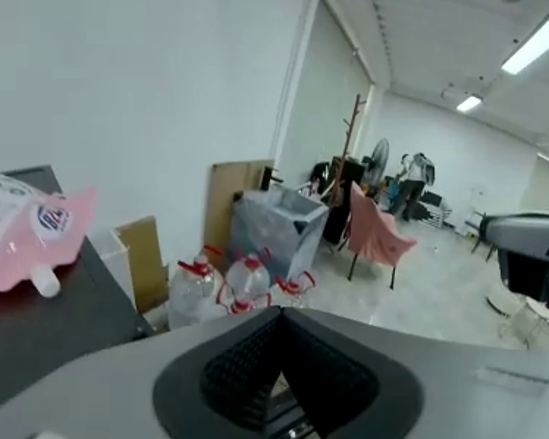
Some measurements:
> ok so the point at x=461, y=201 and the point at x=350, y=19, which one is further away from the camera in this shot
point at x=461, y=201
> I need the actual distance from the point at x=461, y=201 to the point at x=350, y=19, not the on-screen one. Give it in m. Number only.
4.59
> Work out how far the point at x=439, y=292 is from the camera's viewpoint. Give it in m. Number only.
2.18
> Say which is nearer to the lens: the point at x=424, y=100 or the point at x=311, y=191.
point at x=311, y=191
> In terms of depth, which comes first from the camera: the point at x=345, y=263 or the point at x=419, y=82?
point at x=345, y=263
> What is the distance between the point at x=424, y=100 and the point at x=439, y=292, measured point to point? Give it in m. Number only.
4.29
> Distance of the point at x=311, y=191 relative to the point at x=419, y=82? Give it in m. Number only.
3.52
